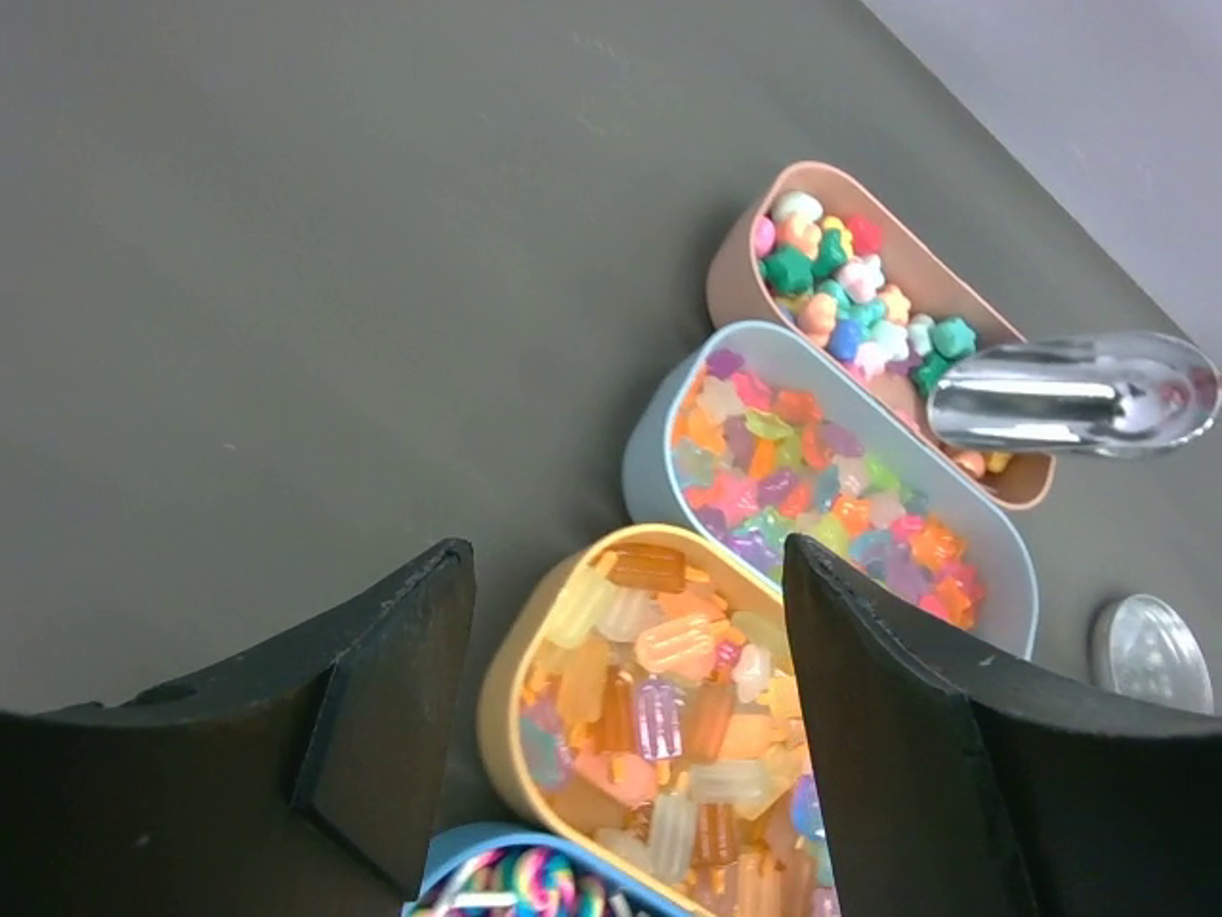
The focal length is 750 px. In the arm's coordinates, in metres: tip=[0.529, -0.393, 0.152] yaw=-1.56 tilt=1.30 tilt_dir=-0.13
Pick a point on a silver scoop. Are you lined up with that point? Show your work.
Silver scoop: pixel (1121, 392)
Where the gripper would land if lowered straight down: (476, 642)
Offset right in the image ≈ 0.265 m
Offset up in the image ≈ 0.115 m
Image right, in the arm's axes = (cos(yaw), sin(yaw)) = (cos(-1.56), sin(-1.56)) = (0.011, -1.000)
Image up, in the arm's axes = (-sin(yaw), cos(yaw)) = (1.000, 0.011)
Move = offset right × image right + offset up × image up = 0.265 × (0.011, -1.000) + 0.115 × (1.000, 0.011) = (0.118, -0.264) m
Target = tip + move = (0.529, -0.393) + (0.118, -0.264) = (0.647, -0.657) m
Distance to move = √(0.118² + (-0.264)²) = 0.289 m
Lined up (within 0.02 m)? 0.289 ≥ 0.02, so no
